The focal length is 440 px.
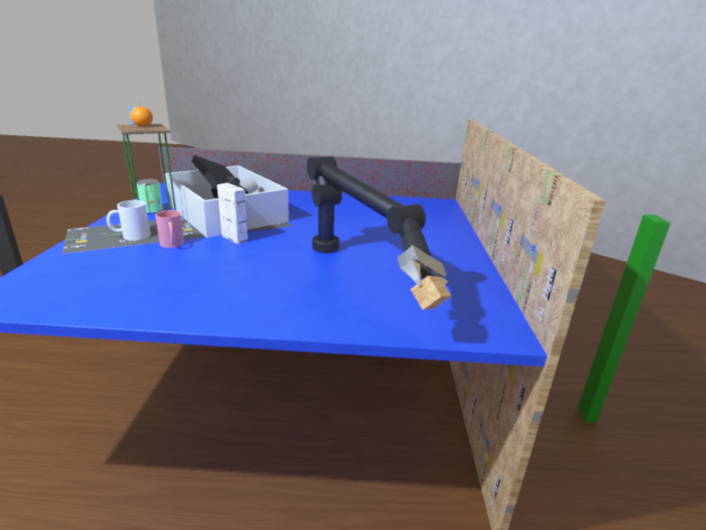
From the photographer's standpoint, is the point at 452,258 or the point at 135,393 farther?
the point at 135,393

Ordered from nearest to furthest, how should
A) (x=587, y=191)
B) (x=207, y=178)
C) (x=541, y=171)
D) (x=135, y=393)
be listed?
(x=587, y=191), (x=541, y=171), (x=207, y=178), (x=135, y=393)

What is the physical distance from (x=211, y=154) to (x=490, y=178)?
120.3 centimetres

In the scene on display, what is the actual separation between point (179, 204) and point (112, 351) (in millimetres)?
742

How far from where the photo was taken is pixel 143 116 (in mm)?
1382

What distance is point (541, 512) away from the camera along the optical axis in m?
1.26

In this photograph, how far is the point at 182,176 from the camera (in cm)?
168.6

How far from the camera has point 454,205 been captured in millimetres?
1860

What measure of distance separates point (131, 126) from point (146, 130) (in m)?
0.09

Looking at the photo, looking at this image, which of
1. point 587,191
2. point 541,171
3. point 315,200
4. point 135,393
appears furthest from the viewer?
point 135,393

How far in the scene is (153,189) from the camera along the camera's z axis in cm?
156.8

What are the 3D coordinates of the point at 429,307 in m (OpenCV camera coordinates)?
(0.156, 0.087, 0.899)

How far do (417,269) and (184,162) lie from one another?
145.8 centimetres

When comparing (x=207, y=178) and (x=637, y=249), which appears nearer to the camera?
(x=637, y=249)

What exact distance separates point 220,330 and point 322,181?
1.794 ft

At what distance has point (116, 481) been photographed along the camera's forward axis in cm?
129.2

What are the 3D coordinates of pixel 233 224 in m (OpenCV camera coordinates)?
(-0.370, -0.124, 1.365)

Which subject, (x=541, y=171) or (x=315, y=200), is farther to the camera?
(x=315, y=200)

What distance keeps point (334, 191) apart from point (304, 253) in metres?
0.21

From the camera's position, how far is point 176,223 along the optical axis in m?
1.32

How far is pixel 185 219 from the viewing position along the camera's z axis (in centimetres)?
155.9

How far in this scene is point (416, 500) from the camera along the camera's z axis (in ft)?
4.21

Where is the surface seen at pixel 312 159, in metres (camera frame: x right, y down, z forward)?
(-0.116, -0.305, 1.275)
